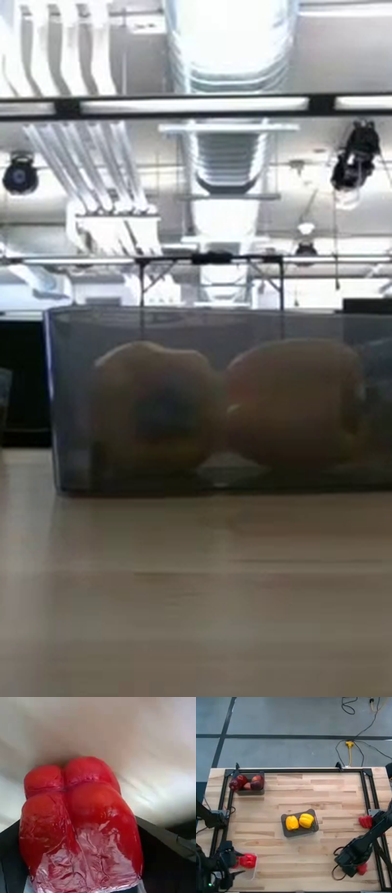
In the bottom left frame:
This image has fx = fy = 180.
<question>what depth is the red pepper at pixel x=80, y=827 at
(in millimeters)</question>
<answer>Roughly 73 mm.</answer>
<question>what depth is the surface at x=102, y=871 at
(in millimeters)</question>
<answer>Roughly 77 mm.</answer>
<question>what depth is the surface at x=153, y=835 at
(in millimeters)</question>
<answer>Roughly 82 mm.</answer>
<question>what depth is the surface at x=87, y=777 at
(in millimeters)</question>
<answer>Roughly 83 mm.</answer>
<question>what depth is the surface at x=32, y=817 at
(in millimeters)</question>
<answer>Roughly 73 mm.</answer>
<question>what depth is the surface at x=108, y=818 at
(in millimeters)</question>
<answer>Roughly 74 mm.</answer>
